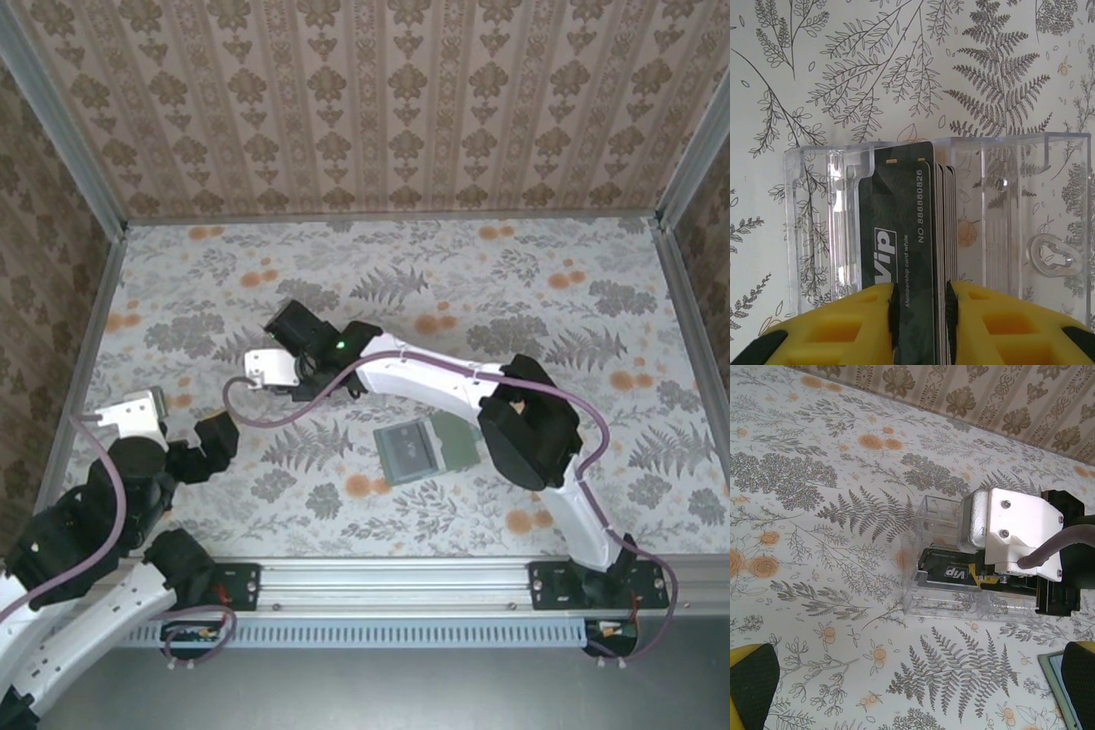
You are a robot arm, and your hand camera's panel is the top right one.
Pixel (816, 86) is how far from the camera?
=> The depth of pixel (816, 86) is 16.0 centimeters.
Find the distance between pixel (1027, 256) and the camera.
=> From the lens, pixel (1027, 256) is about 23.0 centimeters away.
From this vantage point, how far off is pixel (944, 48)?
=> The camera is separated from pixel (944, 48) by 19.3 centimeters.
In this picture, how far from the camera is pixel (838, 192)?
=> Relative to the camera, pixel (838, 192) sits at a depth of 16.5 centimeters.
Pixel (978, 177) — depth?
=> The distance from the camera to pixel (978, 177) is 20.8 centimeters.
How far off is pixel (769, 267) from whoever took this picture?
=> Measured from the camera, pixel (769, 267) is 15.3 centimeters away.
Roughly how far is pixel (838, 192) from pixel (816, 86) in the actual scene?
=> In the real scene, pixel (838, 192) and pixel (816, 86) are separated by 5.8 centimeters, point to point.
